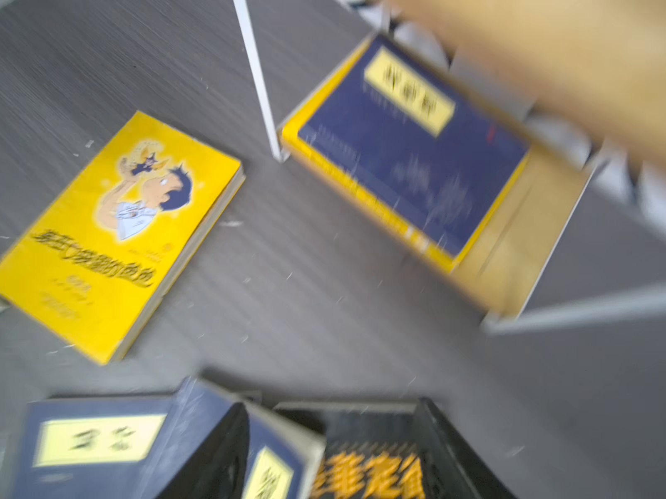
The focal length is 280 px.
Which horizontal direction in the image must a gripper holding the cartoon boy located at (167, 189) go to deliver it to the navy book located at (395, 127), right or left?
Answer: Right
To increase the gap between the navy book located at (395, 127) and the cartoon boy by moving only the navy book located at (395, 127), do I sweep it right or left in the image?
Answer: Right
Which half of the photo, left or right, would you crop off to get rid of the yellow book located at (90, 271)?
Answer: Left
